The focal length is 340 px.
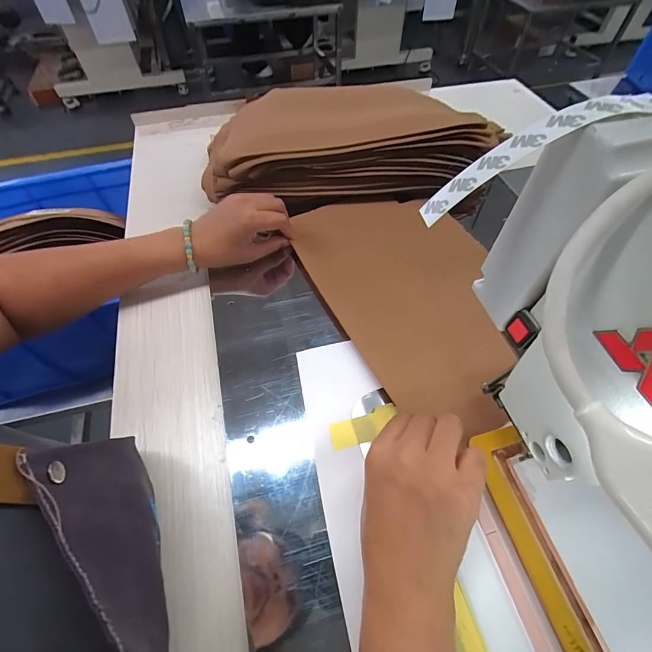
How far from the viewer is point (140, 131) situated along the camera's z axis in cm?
65.8

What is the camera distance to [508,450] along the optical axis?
0.29 m

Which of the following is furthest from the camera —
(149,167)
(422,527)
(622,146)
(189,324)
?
(149,167)

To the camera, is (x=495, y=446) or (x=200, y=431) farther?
(x=200, y=431)

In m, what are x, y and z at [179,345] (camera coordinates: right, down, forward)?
(-0.159, 0.021, 0.372)

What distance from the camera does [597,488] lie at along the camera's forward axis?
0.29 m

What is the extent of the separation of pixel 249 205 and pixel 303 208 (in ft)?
0.45

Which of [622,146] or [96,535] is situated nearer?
[622,146]

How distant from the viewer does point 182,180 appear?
0.53 metres

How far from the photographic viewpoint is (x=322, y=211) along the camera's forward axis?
48.4cm

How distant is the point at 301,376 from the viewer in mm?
351

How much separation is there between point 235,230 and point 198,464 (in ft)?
0.78

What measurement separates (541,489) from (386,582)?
0.17 meters

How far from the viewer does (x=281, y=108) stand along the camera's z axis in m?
0.53

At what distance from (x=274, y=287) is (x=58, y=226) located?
0.35 m

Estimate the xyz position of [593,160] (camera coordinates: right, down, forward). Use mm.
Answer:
(117, -72, 149)

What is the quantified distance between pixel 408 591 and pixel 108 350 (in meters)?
0.60

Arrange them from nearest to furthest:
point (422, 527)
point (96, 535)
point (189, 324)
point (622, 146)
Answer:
1. point (622, 146)
2. point (96, 535)
3. point (422, 527)
4. point (189, 324)

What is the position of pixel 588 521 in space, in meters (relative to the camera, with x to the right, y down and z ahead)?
(0.217, 0.161, 0.283)

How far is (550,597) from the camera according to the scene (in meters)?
0.24

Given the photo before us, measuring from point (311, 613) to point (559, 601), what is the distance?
1.383ft

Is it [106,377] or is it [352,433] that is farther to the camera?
[106,377]

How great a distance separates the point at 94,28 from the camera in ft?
6.47
